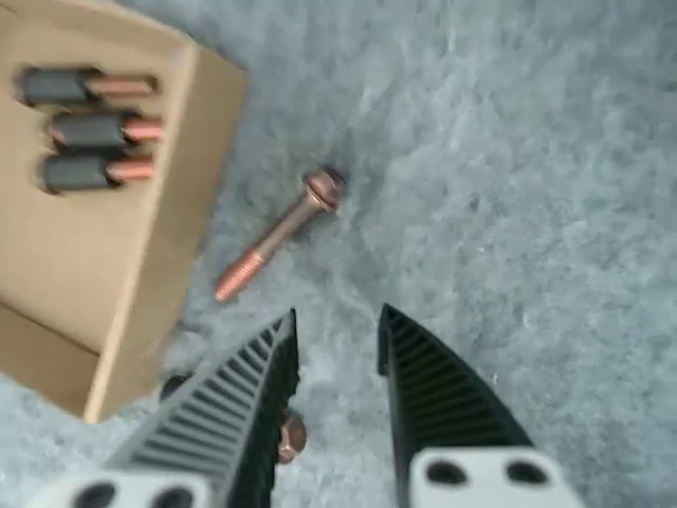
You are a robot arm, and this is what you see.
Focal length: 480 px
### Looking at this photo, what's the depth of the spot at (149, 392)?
Roughly 21.7cm.

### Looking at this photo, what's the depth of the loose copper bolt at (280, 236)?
Roughly 19.0cm.

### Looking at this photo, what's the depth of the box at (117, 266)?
Roughly 22.0cm.

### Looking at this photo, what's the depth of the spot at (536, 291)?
Roughly 16.9cm.

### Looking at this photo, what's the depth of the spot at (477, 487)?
Roughly 7.0cm.

